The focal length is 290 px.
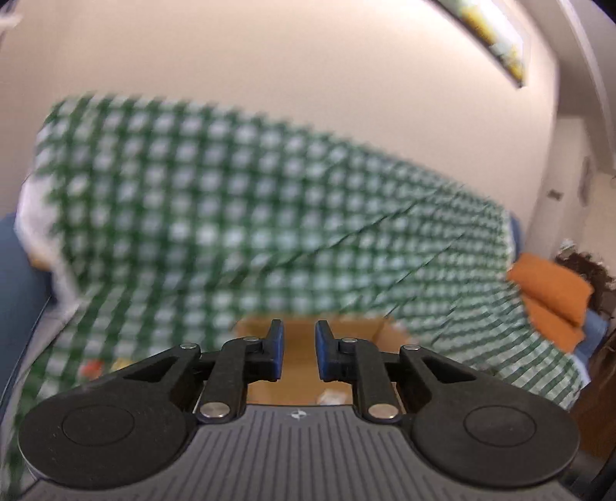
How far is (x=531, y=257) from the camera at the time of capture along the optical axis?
3.889 feet

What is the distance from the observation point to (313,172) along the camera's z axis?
68.7cm

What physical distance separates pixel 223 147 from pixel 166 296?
0.35 metres

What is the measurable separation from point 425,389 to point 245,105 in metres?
0.78

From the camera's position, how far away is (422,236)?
0.86m

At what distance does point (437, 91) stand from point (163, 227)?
1.07 meters

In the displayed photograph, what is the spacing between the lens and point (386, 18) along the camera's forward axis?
0.72m

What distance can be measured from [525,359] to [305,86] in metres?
1.10

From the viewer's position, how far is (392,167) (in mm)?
802

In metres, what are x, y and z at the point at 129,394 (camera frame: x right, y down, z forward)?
(-0.045, 0.035, 0.058)

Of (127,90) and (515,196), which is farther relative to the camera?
(515,196)

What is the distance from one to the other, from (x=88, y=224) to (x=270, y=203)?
412mm

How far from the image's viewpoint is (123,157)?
1.593ft

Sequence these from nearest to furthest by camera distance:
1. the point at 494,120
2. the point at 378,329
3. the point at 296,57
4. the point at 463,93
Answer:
the point at 378,329, the point at 296,57, the point at 463,93, the point at 494,120

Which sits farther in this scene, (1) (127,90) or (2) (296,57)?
(2) (296,57)

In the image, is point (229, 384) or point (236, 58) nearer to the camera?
point (229, 384)

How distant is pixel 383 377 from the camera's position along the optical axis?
0.07 m

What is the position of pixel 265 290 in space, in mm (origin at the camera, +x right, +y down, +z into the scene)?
(-83, 77, 674)

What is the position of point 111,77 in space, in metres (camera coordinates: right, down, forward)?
(-0.496, -0.473, 0.516)

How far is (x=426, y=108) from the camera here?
898mm

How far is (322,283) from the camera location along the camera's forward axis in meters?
0.73

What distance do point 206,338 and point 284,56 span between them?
75.2 cm

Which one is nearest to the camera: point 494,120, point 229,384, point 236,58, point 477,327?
point 229,384
